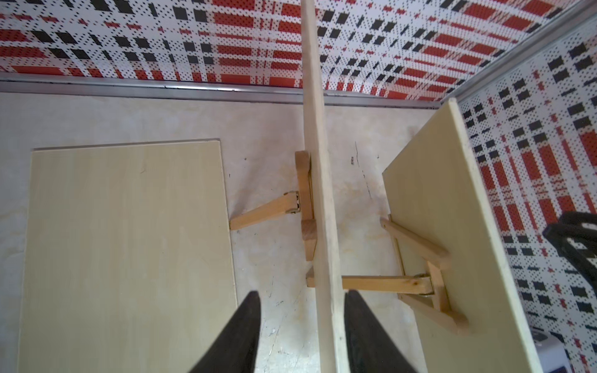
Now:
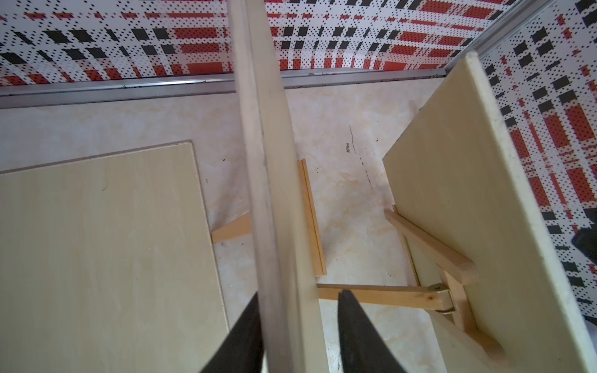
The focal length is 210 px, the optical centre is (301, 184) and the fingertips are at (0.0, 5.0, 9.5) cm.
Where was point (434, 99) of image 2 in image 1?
[426, 128]
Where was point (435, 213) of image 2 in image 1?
[422, 216]
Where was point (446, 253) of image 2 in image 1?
[430, 246]
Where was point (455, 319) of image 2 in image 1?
[433, 301]
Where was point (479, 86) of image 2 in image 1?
[457, 124]
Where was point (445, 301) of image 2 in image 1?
[427, 286]
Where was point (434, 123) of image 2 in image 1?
[425, 147]
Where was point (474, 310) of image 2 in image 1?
[449, 293]
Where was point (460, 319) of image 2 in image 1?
[437, 301]
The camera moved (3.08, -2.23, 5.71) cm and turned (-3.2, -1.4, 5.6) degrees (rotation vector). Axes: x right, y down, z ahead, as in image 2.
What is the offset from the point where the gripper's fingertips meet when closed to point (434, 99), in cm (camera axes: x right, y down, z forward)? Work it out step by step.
Same point in image 1: (426, 128)
Lens distortion: small
With the camera's turn undone = (426, 128) rotated by (3.2, 1.4, -5.6) degrees = (429, 102)
Shift in x = 429 - 434 = -5 px, too small to triangulate
Depth: about 18.0 cm
Right of the camera: about 11.4 cm
Down from the camera: about -6.8 cm
From the fingertips = (right, down, depth) - fingertips = (11.4, -6.8, 18.0) - (0.0, 5.0, 9.5) = (11.4, -11.8, 8.5) cm
If I closed now, would that point be between the fingertips? no
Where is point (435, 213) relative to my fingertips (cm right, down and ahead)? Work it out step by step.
Same point in image 1: (422, 216)
Lens distortion: small
With the camera's turn undone = (422, 216) rotated by (3.2, 1.4, -5.6) degrees = (430, 192)
Shift in y = 192 - 213 = -21 px
Pixels from centre = 192 - 184 = 8 px
Depth = (focal length * move down - pixels from centre * move ahead) / shift = (210 * (-2.23) - 8 * 5.71) / (-21) = (-468.3 - 45.68) / (-21) = -513.98 / (-21) = 24.5 cm
Right of the camera: about 15.6 cm
Down from the camera: about 3.2 cm
From the fingertips = (right, down, depth) - fingertips = (15.6, 3.2, 24.5) - (0.0, 5.0, 9.5) = (15.6, -1.8, 15.0) cm
If I closed now, would that point be between the fingertips? no
